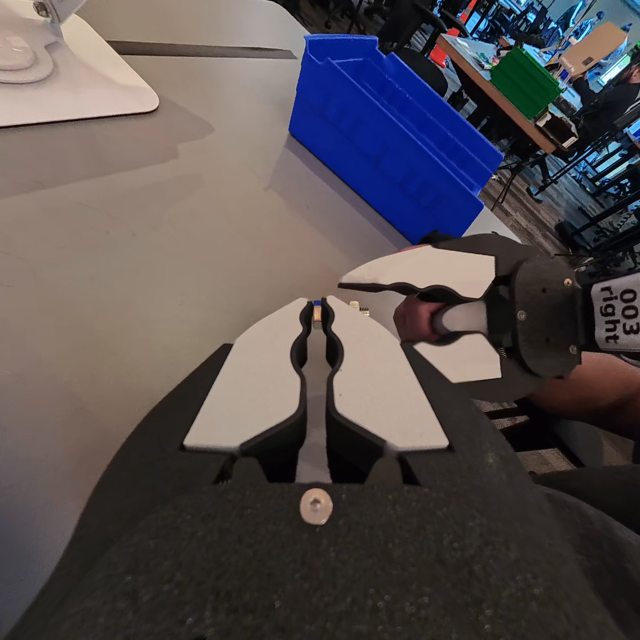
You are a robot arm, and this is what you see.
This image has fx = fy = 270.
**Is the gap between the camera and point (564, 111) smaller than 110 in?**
yep

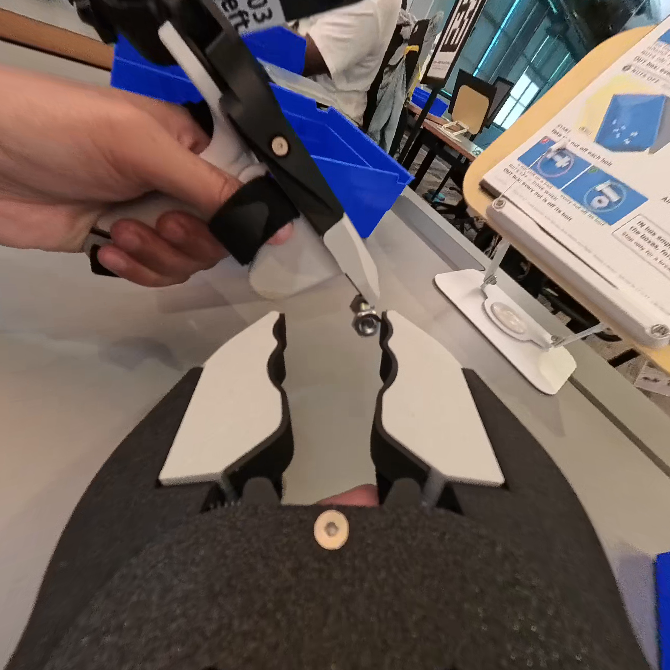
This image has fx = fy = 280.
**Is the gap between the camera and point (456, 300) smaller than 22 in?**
yep

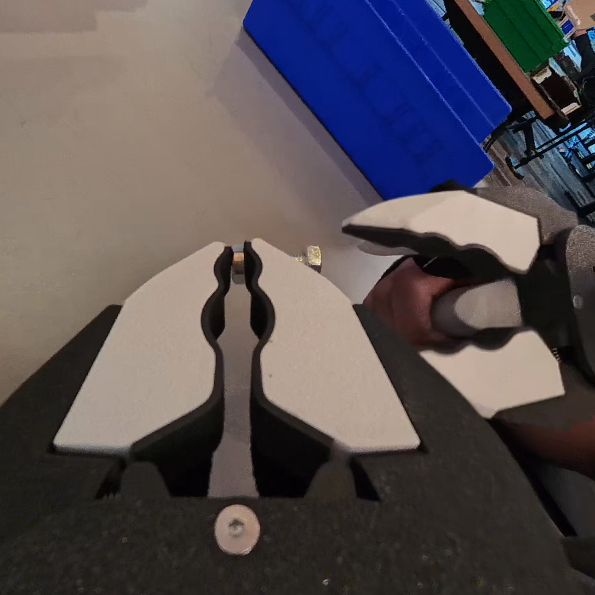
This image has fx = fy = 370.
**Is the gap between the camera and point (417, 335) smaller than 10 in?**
yep

